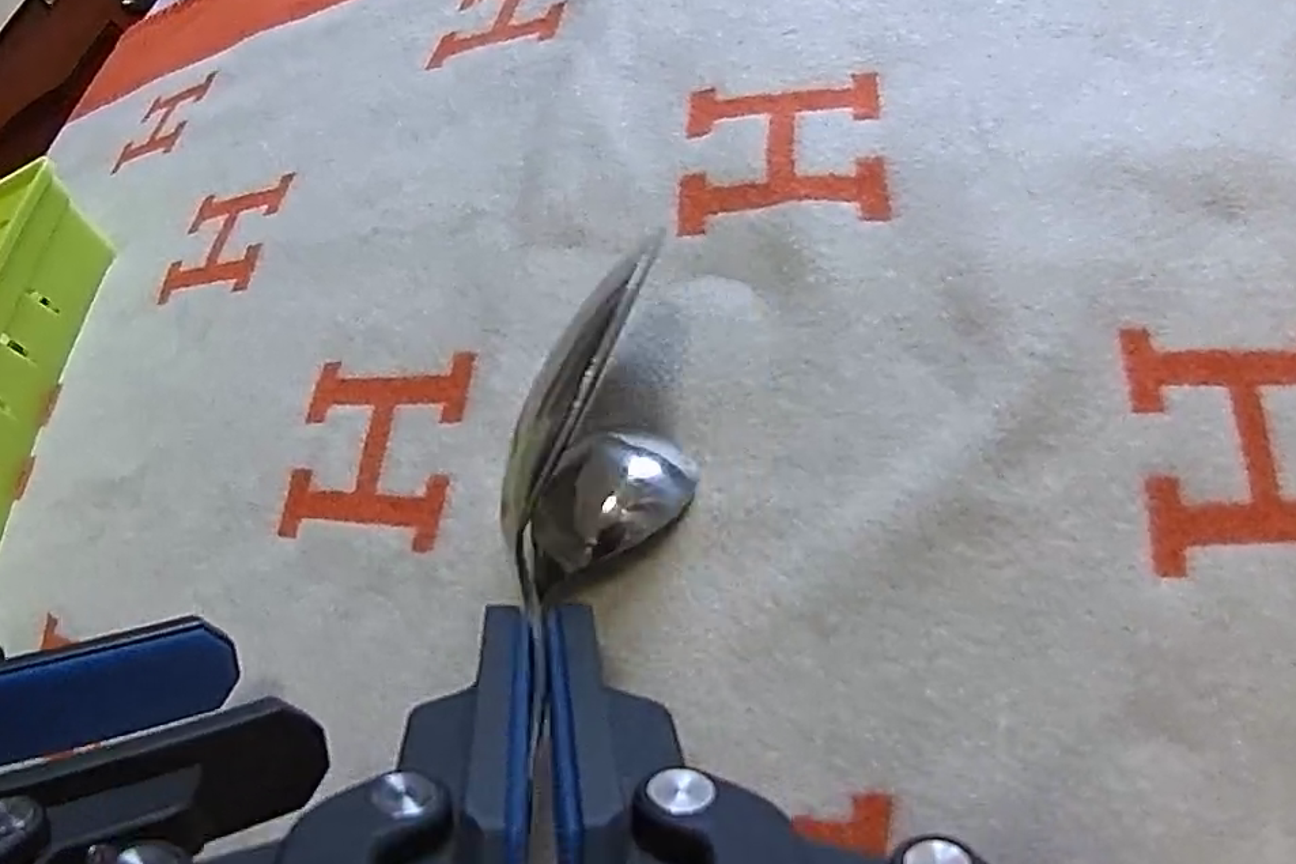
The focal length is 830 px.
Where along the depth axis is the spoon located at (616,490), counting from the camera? about 14.0 centimeters
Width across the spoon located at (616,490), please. about 2.2 centimeters
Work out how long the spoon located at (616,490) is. about 3.0 centimeters
